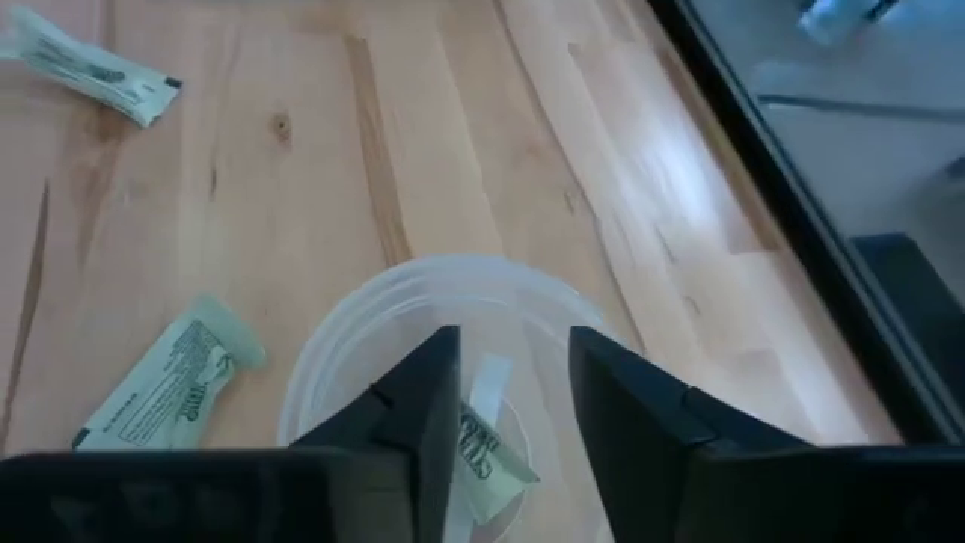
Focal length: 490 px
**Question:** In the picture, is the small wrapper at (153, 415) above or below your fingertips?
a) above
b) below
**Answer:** b

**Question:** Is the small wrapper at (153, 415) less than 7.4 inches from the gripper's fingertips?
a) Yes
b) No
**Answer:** a

